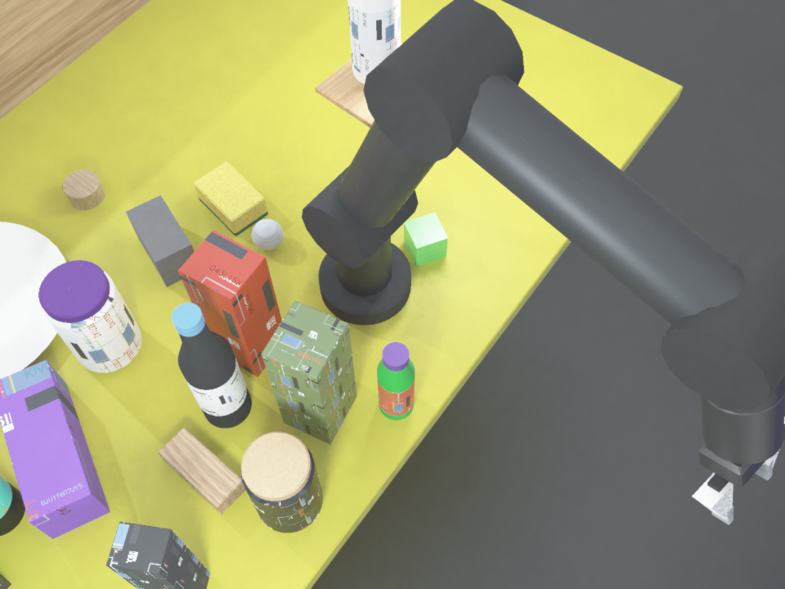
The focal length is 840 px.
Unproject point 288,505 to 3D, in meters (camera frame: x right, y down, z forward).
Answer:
(-0.108, 0.218, 0.870)

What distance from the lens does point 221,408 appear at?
3.203 feet

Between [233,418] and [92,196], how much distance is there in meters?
0.41

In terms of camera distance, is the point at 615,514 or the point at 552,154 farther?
the point at 615,514

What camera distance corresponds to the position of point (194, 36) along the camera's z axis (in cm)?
137.2

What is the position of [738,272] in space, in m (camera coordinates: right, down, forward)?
(0.278, -0.017, 0.675)

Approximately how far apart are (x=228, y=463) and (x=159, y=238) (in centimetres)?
30.9

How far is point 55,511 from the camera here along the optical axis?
35.80 inches

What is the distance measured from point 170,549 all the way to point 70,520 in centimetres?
22.2

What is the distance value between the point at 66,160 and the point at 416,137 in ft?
2.44

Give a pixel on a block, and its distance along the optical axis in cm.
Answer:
(161,238), 109.6 cm

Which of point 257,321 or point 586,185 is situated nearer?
point 586,185

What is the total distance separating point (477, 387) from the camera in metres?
1.82

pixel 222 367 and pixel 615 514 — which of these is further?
pixel 615 514

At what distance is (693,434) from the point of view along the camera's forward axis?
1.76 m

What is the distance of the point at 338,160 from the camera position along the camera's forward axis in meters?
1.24

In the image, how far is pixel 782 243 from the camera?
2.00 metres

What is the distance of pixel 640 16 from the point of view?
7.853 feet
